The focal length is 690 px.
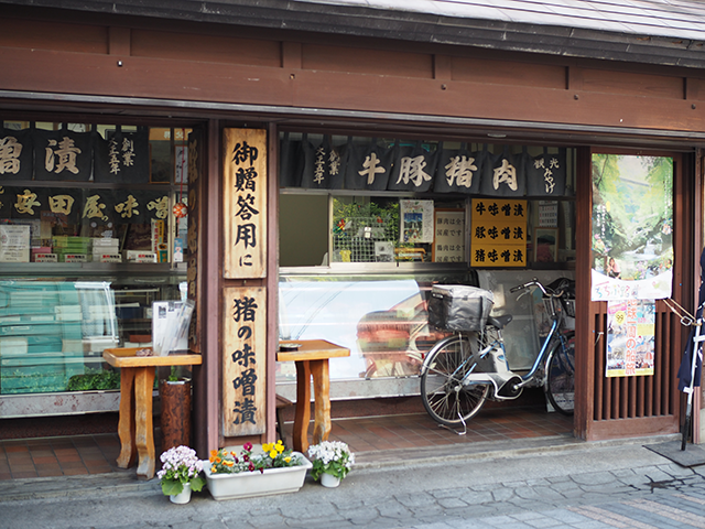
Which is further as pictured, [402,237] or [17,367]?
[402,237]

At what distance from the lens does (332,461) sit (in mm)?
6168

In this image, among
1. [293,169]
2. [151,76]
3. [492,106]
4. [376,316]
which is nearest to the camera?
[151,76]

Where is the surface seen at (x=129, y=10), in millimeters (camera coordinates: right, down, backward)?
(-1565, -1781, -4859)

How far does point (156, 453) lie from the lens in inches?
270

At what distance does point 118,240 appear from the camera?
8.62 meters

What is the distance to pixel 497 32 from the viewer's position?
5.80m

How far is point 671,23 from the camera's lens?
265 inches

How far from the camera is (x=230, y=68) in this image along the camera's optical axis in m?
5.40

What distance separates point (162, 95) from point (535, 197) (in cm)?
619

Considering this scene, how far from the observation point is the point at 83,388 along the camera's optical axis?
7836 millimetres

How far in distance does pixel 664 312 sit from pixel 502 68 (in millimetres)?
3525

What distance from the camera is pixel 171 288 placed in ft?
27.8

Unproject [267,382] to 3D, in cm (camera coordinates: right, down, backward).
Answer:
(-77, 106, -622)

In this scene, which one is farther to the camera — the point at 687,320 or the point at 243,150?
the point at 687,320

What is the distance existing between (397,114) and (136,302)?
4.24 m

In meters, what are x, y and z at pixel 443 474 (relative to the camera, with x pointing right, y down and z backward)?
(0.88, 2.03, -6.71)

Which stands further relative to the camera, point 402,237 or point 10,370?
point 402,237

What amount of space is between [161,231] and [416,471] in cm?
436

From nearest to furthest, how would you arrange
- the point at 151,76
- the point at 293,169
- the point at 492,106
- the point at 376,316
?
the point at 151,76 < the point at 492,106 < the point at 293,169 < the point at 376,316

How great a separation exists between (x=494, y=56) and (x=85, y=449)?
565 centimetres

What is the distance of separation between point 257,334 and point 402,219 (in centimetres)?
369

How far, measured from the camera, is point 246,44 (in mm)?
5500
